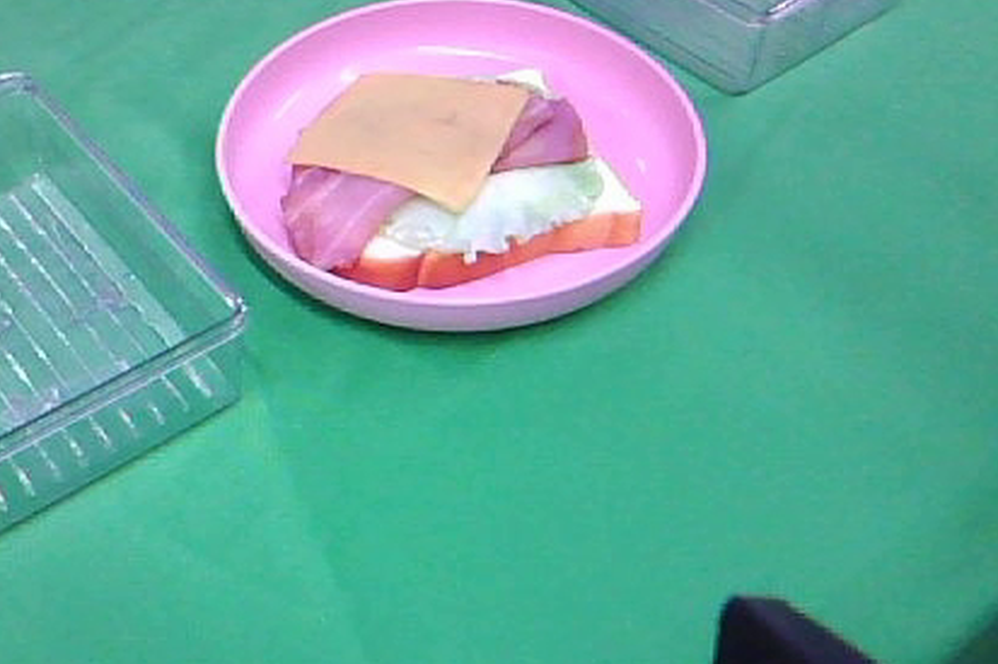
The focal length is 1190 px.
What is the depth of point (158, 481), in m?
0.440
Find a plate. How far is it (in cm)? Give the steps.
Location: (639, 112)
Endpoints: (218, 162), (704, 162)
Apparent size = 704 - 218 = 486 px
Real size ≈ 20.5 cm
Distance from the camera = focal length · real size / apparent size = 1190 · 20.5 / 486 = 50.2 cm
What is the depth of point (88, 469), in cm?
43.4
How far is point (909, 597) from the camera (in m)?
0.399
